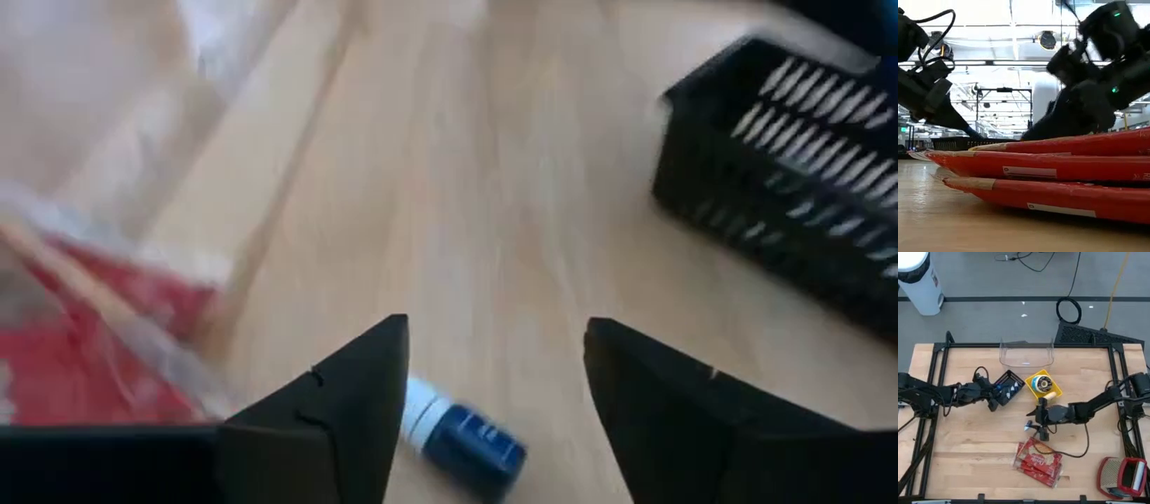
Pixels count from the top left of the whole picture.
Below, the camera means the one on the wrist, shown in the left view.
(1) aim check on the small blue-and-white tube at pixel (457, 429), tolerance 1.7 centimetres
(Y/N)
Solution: N
